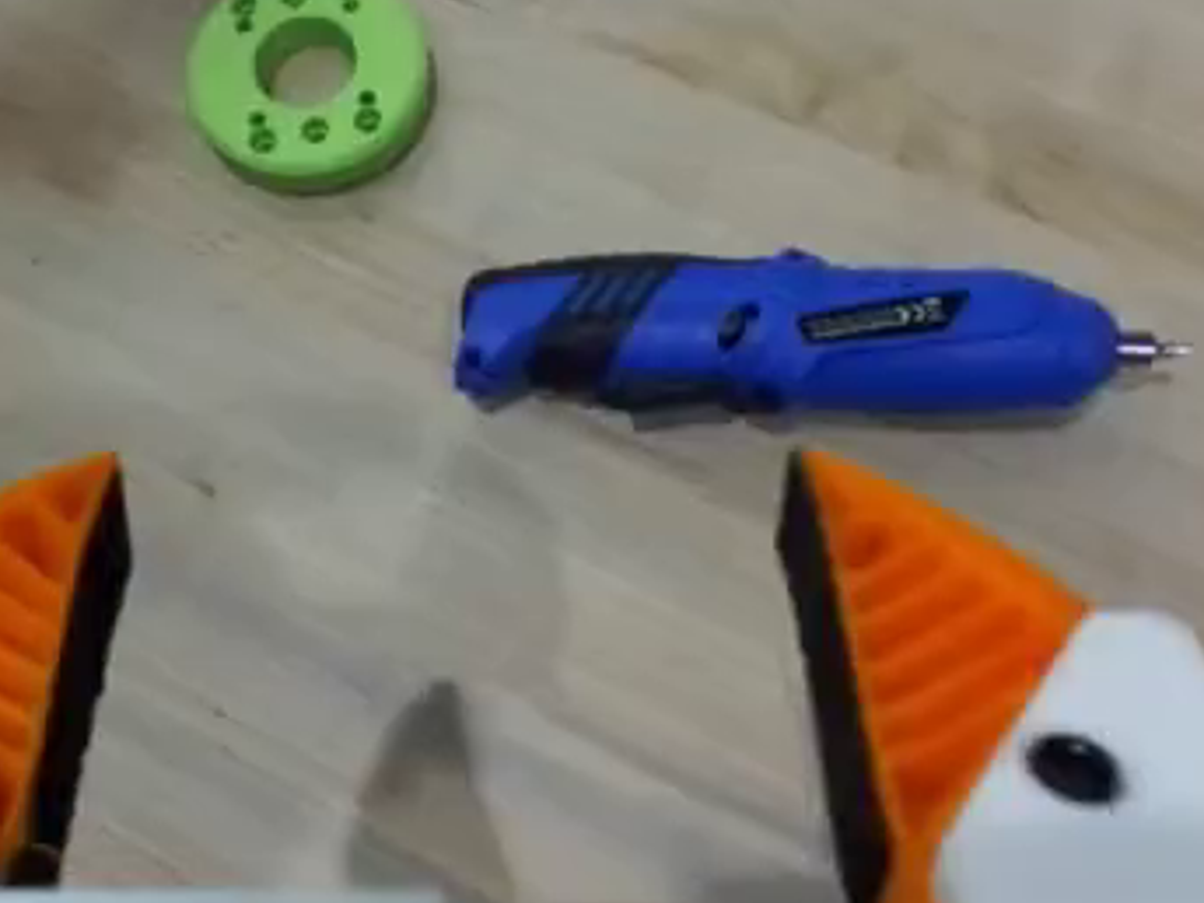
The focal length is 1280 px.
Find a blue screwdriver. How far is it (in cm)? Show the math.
Position in the image: (631, 330)
Edge pixels: (464, 327), (1160, 336)
Size in the image = √((1160 − 464)² + (336 − 327)²) = 696 px
Physical size ≈ 22.3 cm
Distance = focal length × physical size / size in the image = 1280 × 22.3 / 696 = 41.0 cm
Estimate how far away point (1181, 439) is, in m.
0.411
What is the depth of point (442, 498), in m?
0.432
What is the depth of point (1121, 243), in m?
0.432
